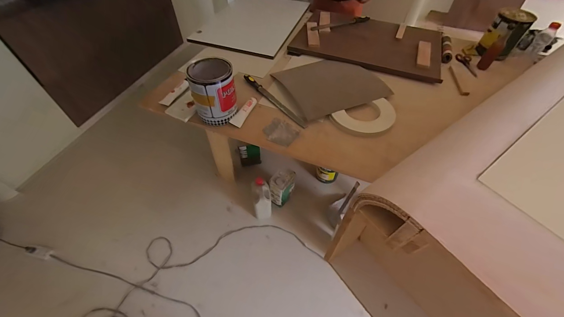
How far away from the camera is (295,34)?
136.1cm

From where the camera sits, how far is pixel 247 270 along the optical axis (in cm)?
137.6

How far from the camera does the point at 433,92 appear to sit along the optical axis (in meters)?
1.10

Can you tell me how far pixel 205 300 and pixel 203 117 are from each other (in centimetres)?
96.2

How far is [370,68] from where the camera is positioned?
1.18 metres

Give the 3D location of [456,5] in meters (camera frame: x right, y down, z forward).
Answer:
(1.430, -1.257, 2.011)

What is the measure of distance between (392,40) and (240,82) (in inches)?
34.80

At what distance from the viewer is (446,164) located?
0.37 m

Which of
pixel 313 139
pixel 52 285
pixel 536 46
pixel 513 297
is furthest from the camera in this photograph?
pixel 52 285

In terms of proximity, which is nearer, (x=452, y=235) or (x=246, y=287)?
(x=452, y=235)

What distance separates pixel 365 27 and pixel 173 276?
1749mm

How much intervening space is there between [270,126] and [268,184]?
575mm

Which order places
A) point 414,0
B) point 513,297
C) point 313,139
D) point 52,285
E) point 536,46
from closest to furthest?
1. point 513,297
2. point 313,139
3. point 536,46
4. point 52,285
5. point 414,0

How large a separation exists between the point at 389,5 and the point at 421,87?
1.10 m

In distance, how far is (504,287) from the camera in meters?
0.27

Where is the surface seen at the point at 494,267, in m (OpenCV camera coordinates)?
(0.247, 0.127, 0.285)

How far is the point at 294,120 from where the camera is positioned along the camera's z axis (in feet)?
3.22

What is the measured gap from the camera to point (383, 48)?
1282mm

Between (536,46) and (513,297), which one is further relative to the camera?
(536,46)

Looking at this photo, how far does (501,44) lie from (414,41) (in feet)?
1.21

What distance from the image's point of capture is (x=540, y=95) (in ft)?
1.60

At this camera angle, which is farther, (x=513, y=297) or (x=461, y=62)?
(x=461, y=62)

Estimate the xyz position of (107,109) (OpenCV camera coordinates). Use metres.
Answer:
(-1.255, -0.353, 1.765)
